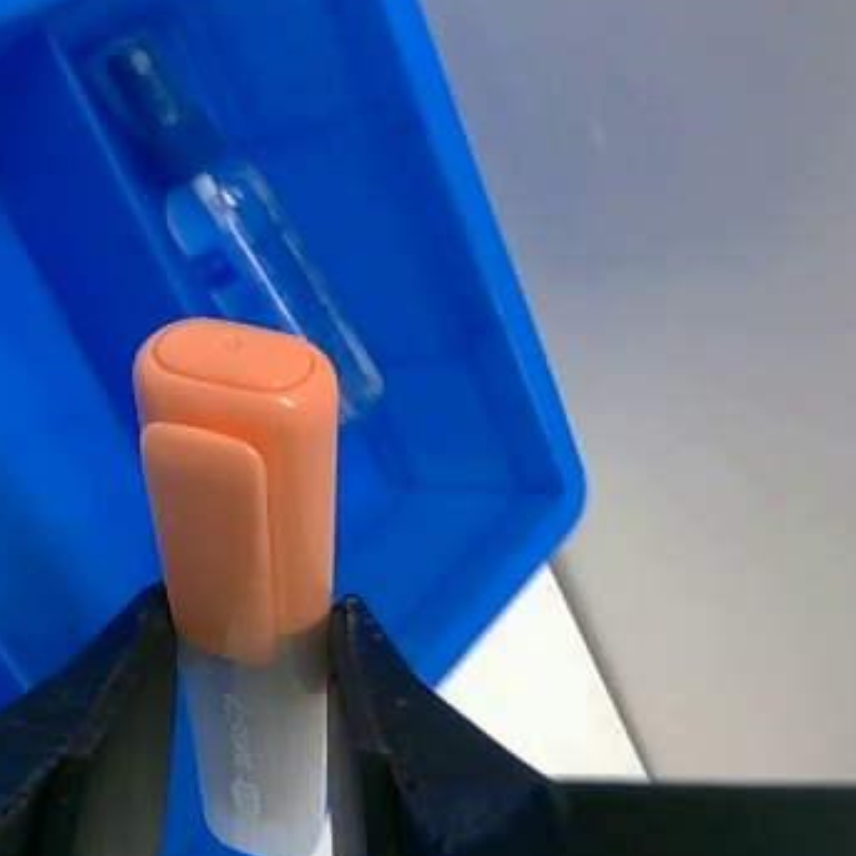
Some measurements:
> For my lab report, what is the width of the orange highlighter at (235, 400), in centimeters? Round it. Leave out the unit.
2
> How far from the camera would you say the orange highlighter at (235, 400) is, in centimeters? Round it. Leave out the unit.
11
